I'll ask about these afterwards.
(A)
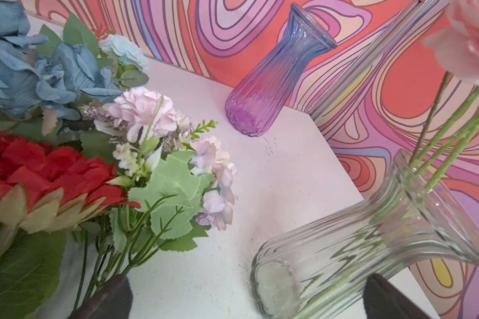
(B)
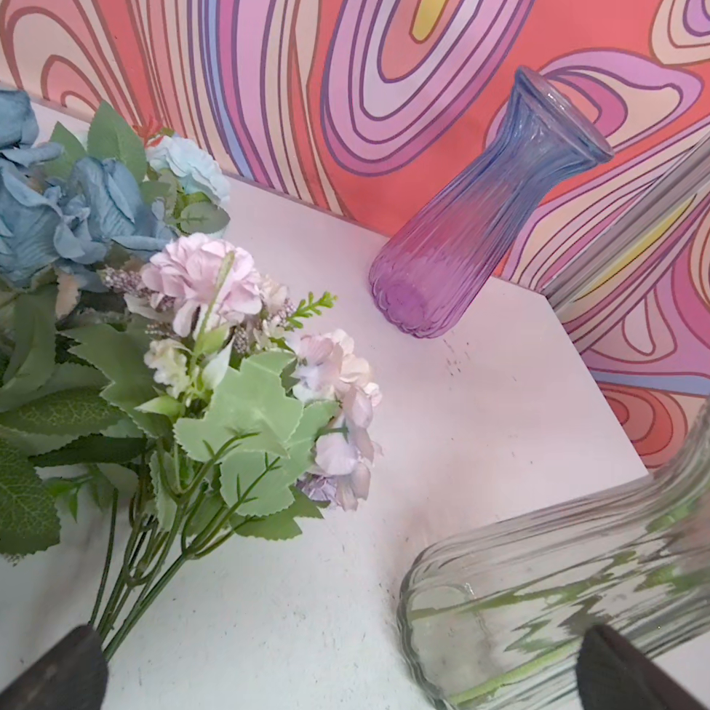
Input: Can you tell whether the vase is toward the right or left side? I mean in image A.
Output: right
